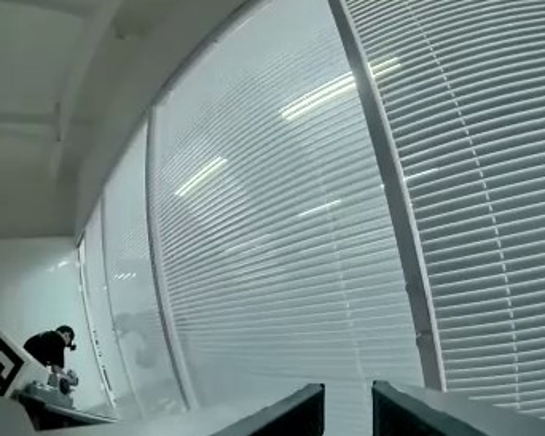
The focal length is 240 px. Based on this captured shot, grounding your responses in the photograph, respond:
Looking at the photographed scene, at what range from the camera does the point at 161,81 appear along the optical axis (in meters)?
1.290

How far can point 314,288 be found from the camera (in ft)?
1.897

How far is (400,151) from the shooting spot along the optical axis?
0.458m

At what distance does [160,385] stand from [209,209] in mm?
1118

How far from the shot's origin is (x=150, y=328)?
4.058 feet

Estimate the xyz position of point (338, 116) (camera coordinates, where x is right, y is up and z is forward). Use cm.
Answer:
(15.3, 25.9, 58.2)

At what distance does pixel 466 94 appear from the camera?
0.375m

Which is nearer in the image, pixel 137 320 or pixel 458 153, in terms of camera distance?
pixel 458 153

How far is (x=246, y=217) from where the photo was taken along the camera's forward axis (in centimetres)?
76.7

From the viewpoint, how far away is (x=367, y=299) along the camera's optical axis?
481mm

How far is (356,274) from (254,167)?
450mm

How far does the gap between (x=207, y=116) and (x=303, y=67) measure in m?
0.453

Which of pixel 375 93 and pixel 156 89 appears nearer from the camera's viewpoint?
pixel 375 93

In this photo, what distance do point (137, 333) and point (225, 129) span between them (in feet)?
4.312

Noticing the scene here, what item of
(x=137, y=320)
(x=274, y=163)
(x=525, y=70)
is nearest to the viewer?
(x=525, y=70)

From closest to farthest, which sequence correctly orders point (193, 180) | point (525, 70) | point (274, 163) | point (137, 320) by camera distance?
point (525, 70) → point (274, 163) → point (193, 180) → point (137, 320)

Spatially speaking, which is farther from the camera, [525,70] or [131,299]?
[131,299]

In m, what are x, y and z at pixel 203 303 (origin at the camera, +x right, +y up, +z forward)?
(-0.274, -0.312, 0.903)

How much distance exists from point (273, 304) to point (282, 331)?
82mm

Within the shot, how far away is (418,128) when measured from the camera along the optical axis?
439 mm

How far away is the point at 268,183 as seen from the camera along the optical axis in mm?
716

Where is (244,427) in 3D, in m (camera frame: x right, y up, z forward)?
(-0.013, -0.062, 0.058)

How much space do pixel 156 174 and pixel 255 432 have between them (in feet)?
4.481
